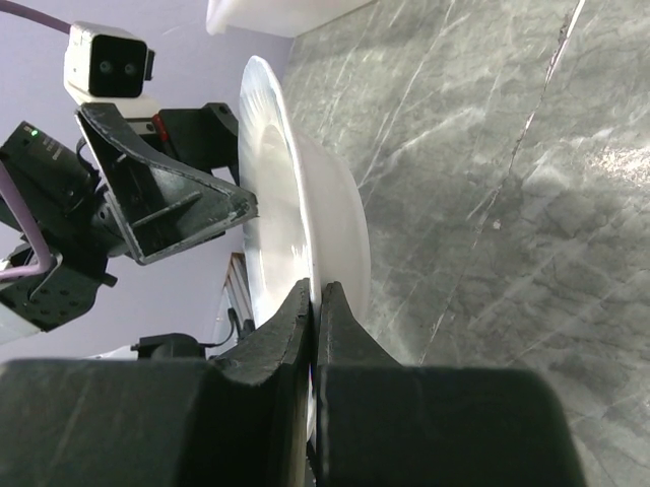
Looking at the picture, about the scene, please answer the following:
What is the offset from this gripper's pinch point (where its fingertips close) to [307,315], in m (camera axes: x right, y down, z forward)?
(-0.001, 0.001, -0.042)

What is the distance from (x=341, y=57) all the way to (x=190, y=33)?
0.293m

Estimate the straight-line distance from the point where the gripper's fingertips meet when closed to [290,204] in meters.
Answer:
0.098

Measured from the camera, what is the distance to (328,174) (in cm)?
15.4

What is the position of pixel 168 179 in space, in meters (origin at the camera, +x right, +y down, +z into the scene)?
(-0.096, -0.036, 0.233)

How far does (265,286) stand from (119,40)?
0.624 feet

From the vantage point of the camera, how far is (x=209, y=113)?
0.308m

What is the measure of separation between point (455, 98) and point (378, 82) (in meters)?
0.116

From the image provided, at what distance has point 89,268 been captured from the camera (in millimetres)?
327

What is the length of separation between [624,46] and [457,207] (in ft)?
0.365

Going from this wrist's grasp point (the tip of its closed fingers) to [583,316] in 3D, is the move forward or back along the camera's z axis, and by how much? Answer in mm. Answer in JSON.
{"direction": "forward", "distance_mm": 22}

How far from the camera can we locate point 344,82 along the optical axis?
1.384ft

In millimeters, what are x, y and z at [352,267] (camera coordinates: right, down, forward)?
(7, 10, 149)

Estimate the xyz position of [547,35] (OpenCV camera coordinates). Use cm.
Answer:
(11.2, -10.7, 20.6)

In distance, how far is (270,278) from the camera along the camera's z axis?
0.255m

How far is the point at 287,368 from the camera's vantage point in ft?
0.233

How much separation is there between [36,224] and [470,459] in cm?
34.8

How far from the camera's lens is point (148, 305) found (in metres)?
0.751

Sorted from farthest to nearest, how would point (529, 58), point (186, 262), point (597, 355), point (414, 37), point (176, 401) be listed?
point (186, 262) > point (414, 37) > point (529, 58) > point (597, 355) > point (176, 401)

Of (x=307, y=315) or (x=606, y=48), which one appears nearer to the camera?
(x=307, y=315)

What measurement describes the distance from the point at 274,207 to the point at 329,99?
0.823 ft

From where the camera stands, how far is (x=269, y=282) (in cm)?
25.5

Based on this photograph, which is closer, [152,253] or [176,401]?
[176,401]

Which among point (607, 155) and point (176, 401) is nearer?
point (176, 401)

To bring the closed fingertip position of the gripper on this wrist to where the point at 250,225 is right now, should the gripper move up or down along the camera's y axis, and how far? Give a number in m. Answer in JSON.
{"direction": "up", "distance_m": 0.029}

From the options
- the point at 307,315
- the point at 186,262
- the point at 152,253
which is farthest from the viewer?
the point at 186,262

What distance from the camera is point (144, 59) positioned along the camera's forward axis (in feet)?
0.928
